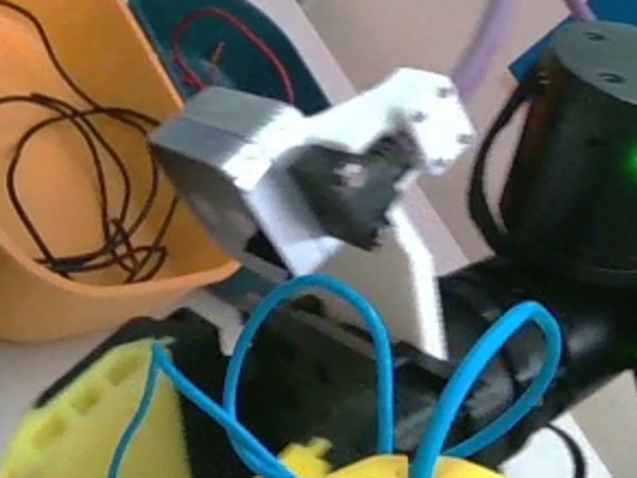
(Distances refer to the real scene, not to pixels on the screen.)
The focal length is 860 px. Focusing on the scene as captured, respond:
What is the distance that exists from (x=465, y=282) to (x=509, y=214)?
2.5 cm

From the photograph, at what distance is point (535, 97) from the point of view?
23.8 cm

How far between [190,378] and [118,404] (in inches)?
0.76

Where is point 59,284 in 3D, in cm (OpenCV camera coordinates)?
(-10.8, 1.9, 37.4)

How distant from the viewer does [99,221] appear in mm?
504

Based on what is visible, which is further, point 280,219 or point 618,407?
point 618,407

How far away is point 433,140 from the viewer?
19.5 centimetres

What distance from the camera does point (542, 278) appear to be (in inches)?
9.71

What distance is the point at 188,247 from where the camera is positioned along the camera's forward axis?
0.50 meters

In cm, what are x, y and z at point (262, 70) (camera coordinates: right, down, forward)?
(-4.3, -13.3, 67.8)

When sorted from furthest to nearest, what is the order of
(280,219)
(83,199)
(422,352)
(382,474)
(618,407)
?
(618,407) > (83,199) > (422,352) > (280,219) > (382,474)

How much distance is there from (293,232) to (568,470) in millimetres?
604

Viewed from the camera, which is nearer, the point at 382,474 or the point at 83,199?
the point at 382,474

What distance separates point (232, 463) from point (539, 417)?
0.291ft

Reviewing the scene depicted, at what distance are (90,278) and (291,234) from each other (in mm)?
300

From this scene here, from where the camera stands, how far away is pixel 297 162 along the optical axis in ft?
0.61

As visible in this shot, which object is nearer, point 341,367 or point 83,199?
point 341,367

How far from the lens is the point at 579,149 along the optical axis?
0.22 metres

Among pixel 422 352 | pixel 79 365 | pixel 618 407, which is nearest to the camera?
pixel 422 352

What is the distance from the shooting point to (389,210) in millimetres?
198

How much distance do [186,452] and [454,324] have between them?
0.266 ft

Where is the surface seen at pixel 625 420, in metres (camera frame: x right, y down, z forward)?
(0.300, 0.177, 0.826)

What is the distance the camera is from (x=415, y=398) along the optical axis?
201mm
